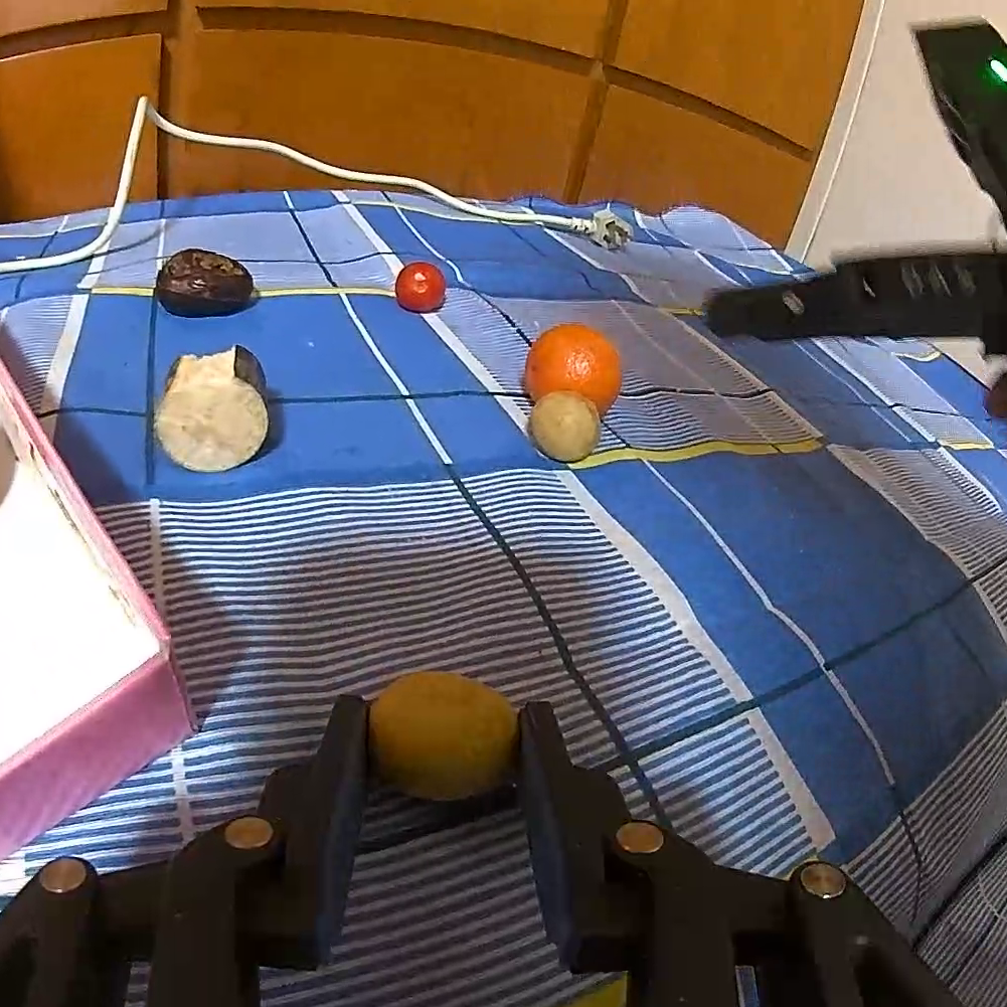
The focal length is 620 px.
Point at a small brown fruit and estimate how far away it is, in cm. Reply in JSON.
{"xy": [566, 428], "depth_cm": 20.3}
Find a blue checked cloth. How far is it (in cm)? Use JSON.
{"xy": [798, 558], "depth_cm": 19.7}
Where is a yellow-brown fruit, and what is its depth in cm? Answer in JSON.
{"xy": [443, 734], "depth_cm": 10.5}
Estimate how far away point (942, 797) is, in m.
0.13
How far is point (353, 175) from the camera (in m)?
0.41
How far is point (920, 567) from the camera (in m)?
0.21
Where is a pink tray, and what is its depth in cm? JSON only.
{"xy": [63, 760], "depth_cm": 8.4}
